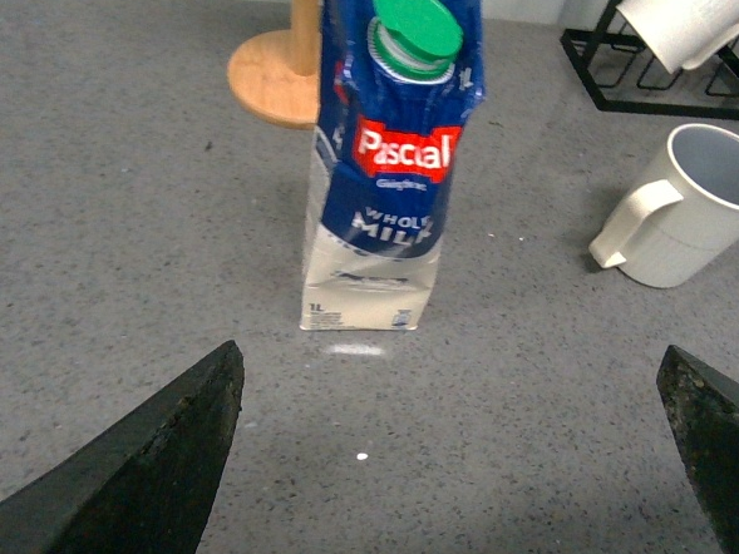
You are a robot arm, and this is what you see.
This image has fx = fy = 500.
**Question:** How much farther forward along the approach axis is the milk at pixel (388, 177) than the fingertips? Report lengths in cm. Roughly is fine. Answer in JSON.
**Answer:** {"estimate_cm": 10}

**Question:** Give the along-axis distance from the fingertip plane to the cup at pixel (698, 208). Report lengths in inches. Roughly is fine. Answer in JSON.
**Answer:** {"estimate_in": 8}

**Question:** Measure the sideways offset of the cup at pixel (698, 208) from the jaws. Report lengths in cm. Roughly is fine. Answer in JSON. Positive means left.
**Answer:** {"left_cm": -18}

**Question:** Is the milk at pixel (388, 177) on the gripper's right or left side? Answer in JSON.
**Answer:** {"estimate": "left"}

